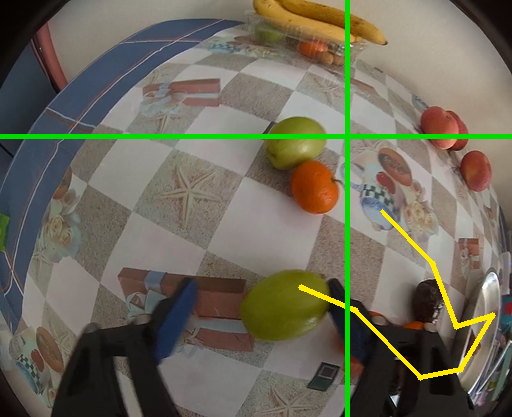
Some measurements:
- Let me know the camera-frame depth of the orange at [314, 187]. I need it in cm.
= 11.4
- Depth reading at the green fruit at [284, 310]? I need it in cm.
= 8.8
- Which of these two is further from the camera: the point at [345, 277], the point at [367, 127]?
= point at [367, 127]
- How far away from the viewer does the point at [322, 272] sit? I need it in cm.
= 13.0
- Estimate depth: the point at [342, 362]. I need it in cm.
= 11.2
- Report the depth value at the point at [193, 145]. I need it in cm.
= 14.2
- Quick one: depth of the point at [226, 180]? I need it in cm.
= 13.8
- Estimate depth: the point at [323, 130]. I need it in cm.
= 12.7
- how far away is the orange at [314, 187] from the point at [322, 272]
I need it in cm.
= 5.9
